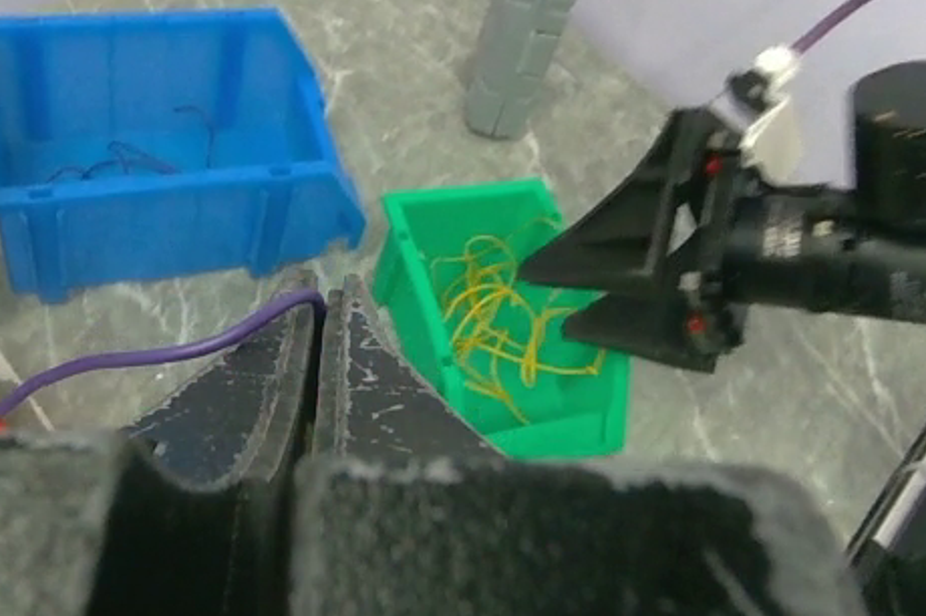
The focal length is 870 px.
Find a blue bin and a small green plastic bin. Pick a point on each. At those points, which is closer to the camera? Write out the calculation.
Blue bin: pixel (206, 192), depth ≈ 50.7 cm
Small green plastic bin: pixel (572, 407), depth ≈ 56.2 cm
Comparison: 50.7 < 56.2
Closer: blue bin
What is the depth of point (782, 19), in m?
0.738
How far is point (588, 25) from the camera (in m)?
0.888
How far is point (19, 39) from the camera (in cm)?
55.2
